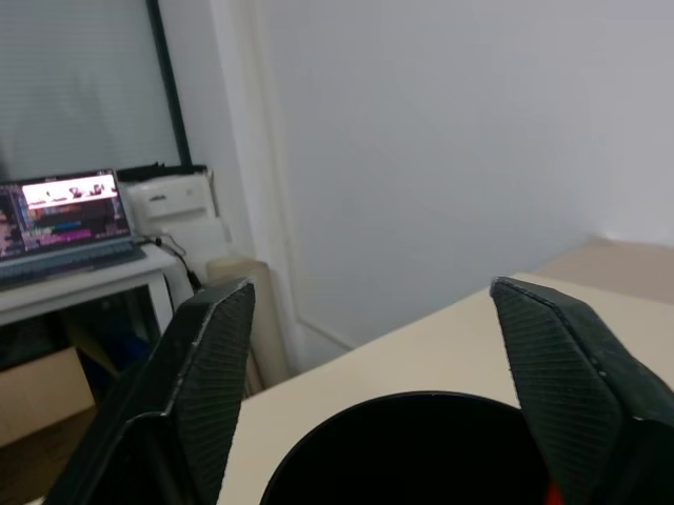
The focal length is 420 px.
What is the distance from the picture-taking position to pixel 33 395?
2.929 feet

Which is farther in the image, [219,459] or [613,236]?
[613,236]

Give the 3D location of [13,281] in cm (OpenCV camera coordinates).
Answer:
(-74.0, 6.3, 93.5)

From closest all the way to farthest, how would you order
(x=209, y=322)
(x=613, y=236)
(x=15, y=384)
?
1. (x=209, y=322)
2. (x=613, y=236)
3. (x=15, y=384)

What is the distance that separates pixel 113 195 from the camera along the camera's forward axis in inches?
44.38

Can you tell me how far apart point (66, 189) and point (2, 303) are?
0.361m

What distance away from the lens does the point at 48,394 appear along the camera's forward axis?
2.980 feet

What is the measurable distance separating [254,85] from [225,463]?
4.159ft

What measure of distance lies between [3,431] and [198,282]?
1.863ft

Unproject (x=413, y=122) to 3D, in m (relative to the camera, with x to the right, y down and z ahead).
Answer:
(0.148, -0.257, 0.809)

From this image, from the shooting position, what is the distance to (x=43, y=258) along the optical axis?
1.039 meters

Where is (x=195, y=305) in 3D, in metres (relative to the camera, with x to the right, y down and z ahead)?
(-0.026, 0.010, 0.077)

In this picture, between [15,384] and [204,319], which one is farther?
[15,384]

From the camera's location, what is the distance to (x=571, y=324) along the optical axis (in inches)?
2.81

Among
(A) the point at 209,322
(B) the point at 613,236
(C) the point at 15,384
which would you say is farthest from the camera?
(C) the point at 15,384

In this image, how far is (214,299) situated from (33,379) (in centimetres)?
106.6

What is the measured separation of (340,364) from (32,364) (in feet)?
2.778

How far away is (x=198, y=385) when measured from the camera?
0.215ft

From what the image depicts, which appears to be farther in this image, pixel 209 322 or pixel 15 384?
pixel 15 384

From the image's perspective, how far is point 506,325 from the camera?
0.320 ft

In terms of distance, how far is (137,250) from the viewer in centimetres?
107.8

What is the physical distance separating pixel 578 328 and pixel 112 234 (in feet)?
4.107

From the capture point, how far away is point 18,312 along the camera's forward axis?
0.839 metres
